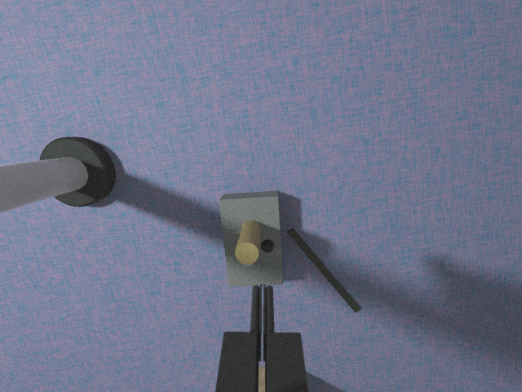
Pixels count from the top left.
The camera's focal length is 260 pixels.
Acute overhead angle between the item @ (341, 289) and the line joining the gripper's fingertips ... 50°
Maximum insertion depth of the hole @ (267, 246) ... 3 cm
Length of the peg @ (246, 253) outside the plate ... 7 cm
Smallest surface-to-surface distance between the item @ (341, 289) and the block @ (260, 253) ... 1 cm
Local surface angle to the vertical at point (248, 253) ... 90°
